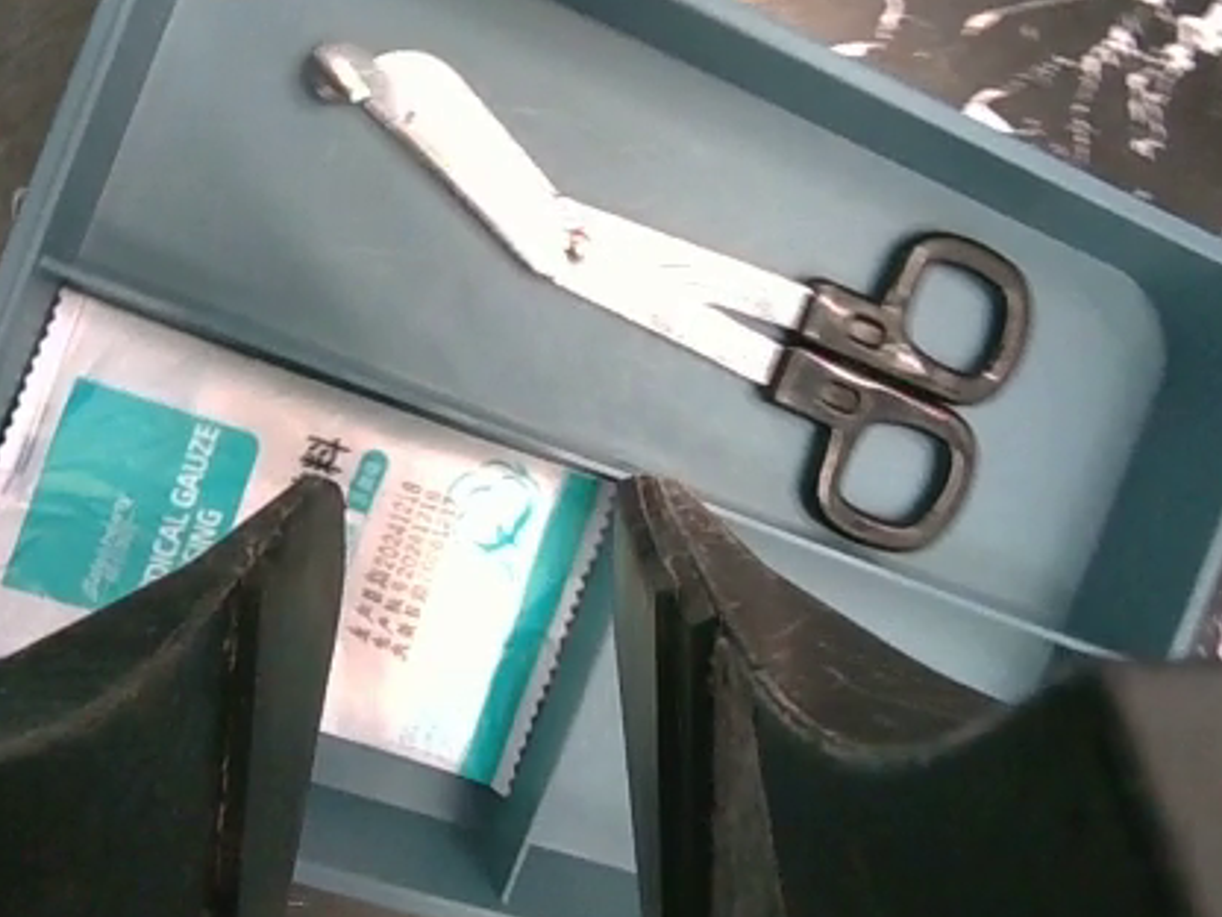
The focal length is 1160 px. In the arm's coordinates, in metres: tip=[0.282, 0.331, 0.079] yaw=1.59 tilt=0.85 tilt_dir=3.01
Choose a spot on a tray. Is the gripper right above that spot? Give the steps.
Tray: pixel (254, 216)
Where the gripper would land: (430, 447)
Error right in the image ≈ -0.030 m
Error up in the image ≈ 0.040 m
Image right, in the arm's axes = (cos(yaw), sin(yaw)) = (cos(1.59), sin(1.59)) = (-0.019, 1.000)
Image up, in the arm's axes = (-sin(yaw), cos(yaw)) = (-1.000, -0.019)
Move = error right * image right + error up * image up = -0.030 * (-0.019, 1.000) + 0.040 * (-1.000, -0.019) = (-0.039, -0.031) m
Target = tip + move = (0.282, 0.331) + (-0.039, -0.031) = (0.243, 0.300) m
Length of the move = sqrt((-0.039)^2 + (-0.031)^2) = 0.050 m
Lined up (within 0.02 m)? 0.050 >= 0.02, so no
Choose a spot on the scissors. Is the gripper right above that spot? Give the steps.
Scissors: pixel (841, 362)
Where the gripper would land: (430, 447)
Error right in the image ≈ 0.077 m
Error up in the image ≈ 0.015 m
Image right, in the arm's axes = (cos(yaw), sin(yaw)) = (cos(1.59), sin(1.59)) = (-0.019, 1.000)
Image up, in the arm's axes = (-sin(yaw), cos(yaw)) = (-1.000, -0.019)
Move = error right * image right + error up * image up = 0.077 * (-0.019, 1.000) + 0.015 * (-1.000, -0.019) = (-0.016, 0.077) m
Target = tip + move = (0.282, 0.331) + (-0.016, 0.077) = (0.266, 0.408) m
Length of the move = sqrt((-0.016)^2 + 0.077^2) = 0.079 m
Lined up (within 0.02 m)? 0.079 >= 0.02, so no
